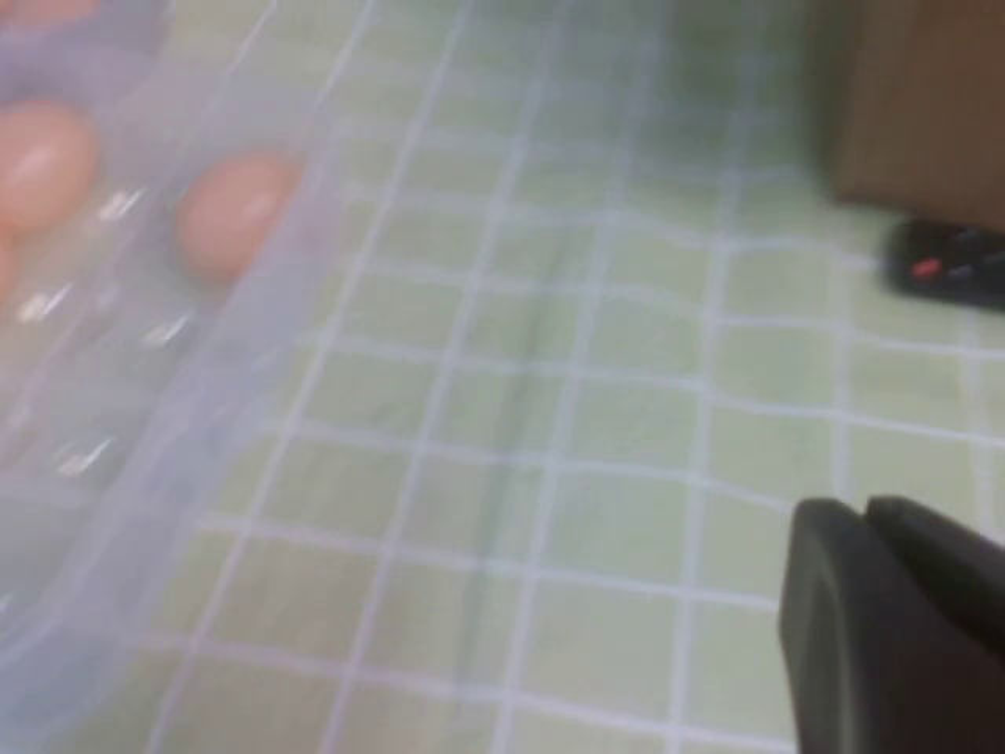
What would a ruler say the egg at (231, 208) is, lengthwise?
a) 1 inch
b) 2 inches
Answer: b) 2 inches
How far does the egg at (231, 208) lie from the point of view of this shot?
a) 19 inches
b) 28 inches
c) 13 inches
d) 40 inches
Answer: c) 13 inches
